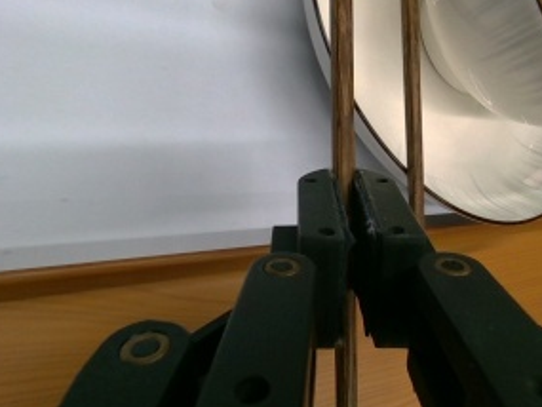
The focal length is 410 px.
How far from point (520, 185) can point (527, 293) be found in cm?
5.9

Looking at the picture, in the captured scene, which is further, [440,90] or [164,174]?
[440,90]

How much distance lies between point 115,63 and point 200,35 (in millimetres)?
31

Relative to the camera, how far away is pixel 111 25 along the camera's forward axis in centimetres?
13.3

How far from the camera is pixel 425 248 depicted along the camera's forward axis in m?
0.075

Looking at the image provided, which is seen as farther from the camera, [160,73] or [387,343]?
[160,73]

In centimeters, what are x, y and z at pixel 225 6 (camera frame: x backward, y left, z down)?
(-15.2, 1.6, -7.1)

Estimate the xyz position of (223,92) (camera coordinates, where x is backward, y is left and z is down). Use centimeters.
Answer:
(-14.7, 1.6, -3.9)

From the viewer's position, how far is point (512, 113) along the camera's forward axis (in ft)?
0.510

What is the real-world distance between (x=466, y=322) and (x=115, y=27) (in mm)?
130

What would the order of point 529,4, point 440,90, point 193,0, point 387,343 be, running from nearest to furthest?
point 387,343, point 529,4, point 193,0, point 440,90

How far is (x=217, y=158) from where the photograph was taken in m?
0.144

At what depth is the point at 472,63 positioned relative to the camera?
0.148m

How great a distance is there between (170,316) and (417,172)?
0.275 feet

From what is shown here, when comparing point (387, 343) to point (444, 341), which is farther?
point (387, 343)

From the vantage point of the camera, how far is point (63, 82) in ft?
0.411

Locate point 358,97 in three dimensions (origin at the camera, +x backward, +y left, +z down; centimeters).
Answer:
(-16.3, -3.5, -4.2)

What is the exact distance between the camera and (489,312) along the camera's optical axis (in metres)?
0.058

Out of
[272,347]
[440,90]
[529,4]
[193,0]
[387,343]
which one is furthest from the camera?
[440,90]

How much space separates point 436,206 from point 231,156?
0.099 meters

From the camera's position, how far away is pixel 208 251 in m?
0.125

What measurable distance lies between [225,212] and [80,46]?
0.215ft

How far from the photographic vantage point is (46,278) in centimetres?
10.8
